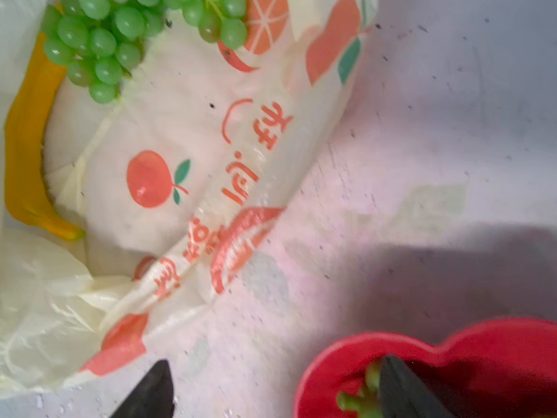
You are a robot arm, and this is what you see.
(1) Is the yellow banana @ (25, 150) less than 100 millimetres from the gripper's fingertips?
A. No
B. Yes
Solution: A. No
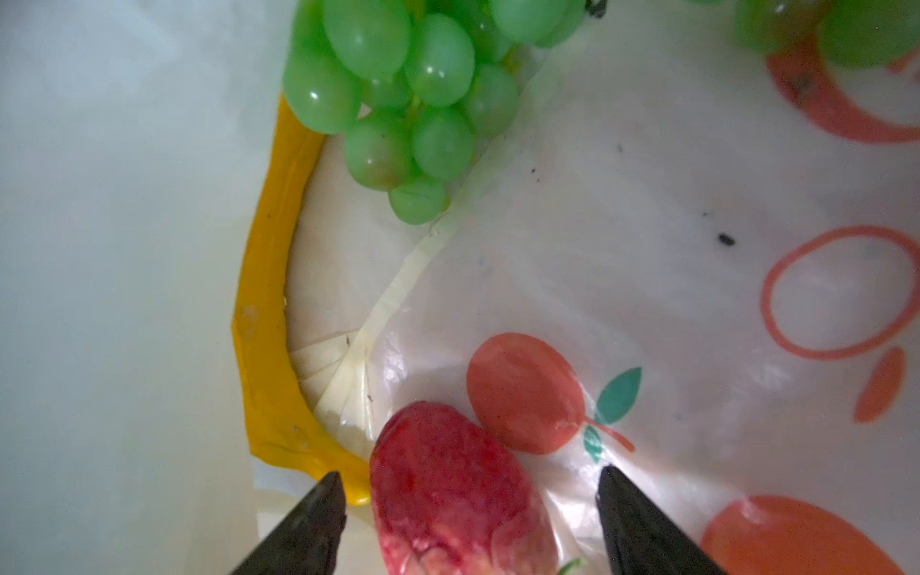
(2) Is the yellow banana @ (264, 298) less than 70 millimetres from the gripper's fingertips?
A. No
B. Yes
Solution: A. No
